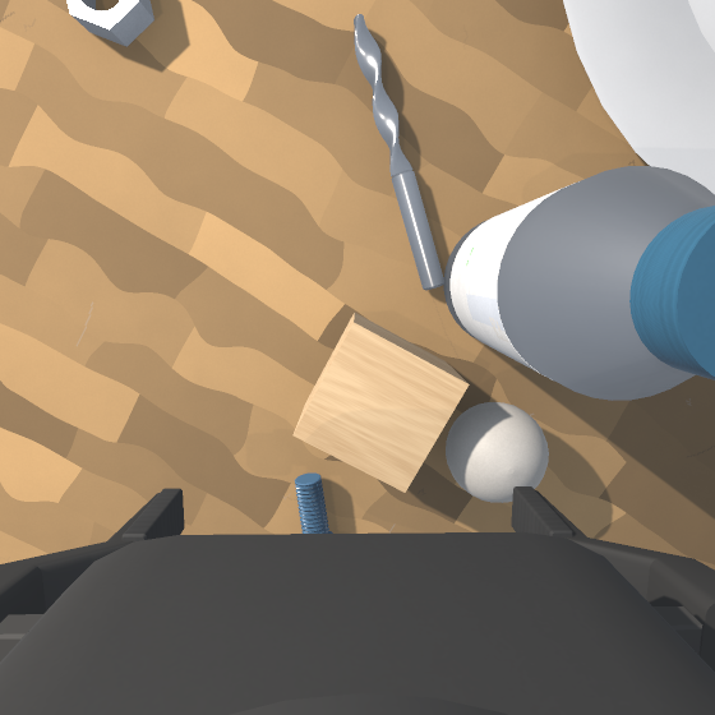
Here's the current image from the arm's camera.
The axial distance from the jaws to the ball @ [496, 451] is 0.03 m.
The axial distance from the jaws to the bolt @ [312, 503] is 0.06 m.
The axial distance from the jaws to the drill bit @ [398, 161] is 0.06 m.
